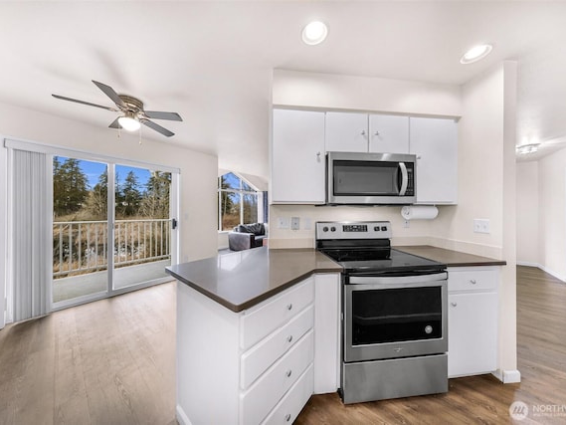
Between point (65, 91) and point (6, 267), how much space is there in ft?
6.62

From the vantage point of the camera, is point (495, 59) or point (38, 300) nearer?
point (495, 59)

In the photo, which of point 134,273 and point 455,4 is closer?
point 455,4

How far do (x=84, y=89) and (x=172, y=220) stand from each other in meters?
2.40

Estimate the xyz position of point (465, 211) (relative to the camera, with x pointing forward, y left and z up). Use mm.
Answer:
(2003, -1545, 8)

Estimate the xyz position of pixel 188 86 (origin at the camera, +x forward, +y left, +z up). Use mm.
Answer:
(2201, 887, 1183)

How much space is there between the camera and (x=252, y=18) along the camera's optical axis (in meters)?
1.39

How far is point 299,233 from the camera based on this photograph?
210cm

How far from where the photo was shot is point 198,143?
410cm

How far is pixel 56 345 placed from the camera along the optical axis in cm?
215

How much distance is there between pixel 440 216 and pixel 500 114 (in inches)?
36.1

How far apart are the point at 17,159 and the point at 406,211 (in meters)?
4.14

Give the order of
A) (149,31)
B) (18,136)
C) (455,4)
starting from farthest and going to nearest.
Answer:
1. (18,136)
2. (149,31)
3. (455,4)

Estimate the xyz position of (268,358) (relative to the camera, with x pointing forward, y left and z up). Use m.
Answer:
(1.09, 0.07, -0.68)

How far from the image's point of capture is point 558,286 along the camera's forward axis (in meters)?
3.78

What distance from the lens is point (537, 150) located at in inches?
162

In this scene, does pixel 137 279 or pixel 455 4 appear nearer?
pixel 455 4

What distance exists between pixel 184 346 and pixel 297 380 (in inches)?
26.1

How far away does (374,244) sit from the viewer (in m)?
2.13

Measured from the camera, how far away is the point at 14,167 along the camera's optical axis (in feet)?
8.50

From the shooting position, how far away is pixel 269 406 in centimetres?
111

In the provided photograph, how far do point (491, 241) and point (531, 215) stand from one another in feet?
15.7

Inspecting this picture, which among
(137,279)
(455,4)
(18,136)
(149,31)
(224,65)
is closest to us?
(455,4)
